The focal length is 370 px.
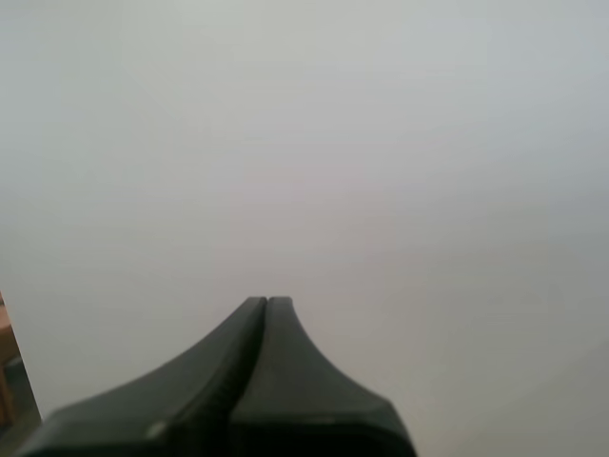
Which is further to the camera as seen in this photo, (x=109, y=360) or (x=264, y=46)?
(x=109, y=360)

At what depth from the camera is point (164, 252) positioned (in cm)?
46.9

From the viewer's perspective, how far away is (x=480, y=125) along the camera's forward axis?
413 mm

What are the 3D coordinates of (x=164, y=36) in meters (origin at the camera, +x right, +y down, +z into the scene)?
(-0.169, -0.218, 0.430)

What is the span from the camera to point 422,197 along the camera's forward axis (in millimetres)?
431

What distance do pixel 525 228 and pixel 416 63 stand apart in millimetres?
226

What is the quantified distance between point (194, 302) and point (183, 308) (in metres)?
0.019

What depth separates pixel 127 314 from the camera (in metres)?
0.490

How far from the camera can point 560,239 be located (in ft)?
1.393

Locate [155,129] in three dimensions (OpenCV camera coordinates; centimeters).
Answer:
(-18.5, -11.4, 44.7)

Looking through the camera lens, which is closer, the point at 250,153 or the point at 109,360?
the point at 250,153

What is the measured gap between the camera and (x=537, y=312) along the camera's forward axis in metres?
0.441

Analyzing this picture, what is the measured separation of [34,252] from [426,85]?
535 mm

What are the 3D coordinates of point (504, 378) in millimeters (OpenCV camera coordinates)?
(244, 194, 459)

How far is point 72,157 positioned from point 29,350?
0.918ft

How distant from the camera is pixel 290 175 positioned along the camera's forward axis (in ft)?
1.446

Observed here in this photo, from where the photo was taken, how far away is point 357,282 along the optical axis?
1.493 feet

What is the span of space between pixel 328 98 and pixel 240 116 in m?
0.106

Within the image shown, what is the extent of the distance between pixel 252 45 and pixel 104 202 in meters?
0.267

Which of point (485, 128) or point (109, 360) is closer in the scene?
point (485, 128)

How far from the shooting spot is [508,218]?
426 millimetres
